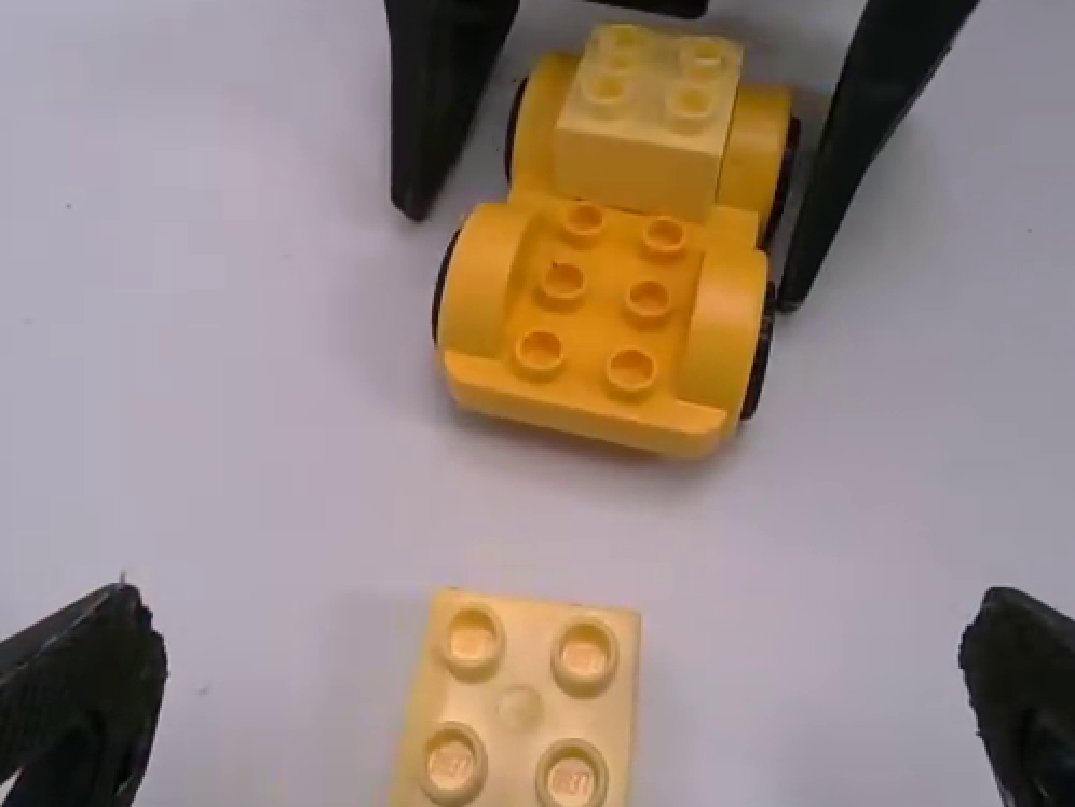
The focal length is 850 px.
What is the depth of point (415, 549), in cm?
15.2
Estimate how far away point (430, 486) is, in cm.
15.9
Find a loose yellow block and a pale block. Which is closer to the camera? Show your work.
Loose yellow block: at (516, 723), depth ≈ 11.5 cm
Pale block: at (646, 130), depth ≈ 16.0 cm
Depths: 11.5 < 16.0
Closer: loose yellow block
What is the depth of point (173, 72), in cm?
22.8
